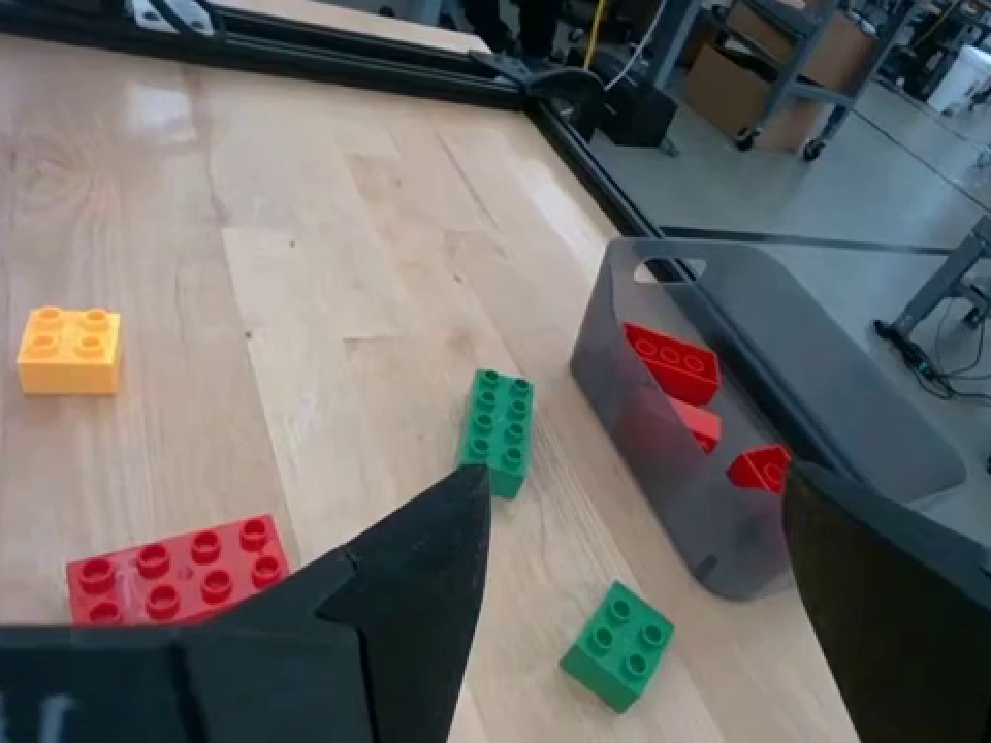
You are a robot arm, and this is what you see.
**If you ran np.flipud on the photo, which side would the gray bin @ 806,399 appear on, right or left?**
right

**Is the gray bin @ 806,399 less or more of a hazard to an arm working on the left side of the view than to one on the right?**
less

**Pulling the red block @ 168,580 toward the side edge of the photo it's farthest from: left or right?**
right

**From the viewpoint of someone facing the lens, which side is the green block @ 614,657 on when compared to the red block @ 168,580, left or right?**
left

